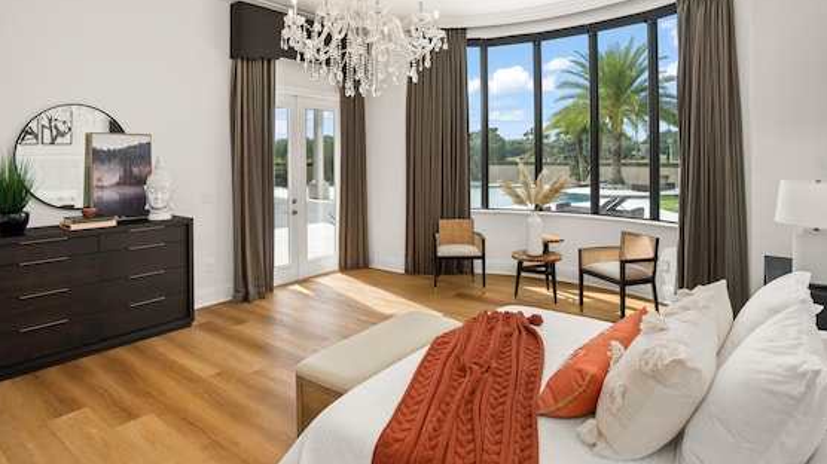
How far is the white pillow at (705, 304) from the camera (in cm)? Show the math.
Edges: (675, 294), (729, 332)
Real size ≈ 25.5 cm
Size in pixels = √((729 - 675)² + (332 - 294)²) = 66 px
Focal length ≈ 490 px
Depth = focal length × real size / size in pixels = 490 × 25.5 / 66 = 189.3 cm
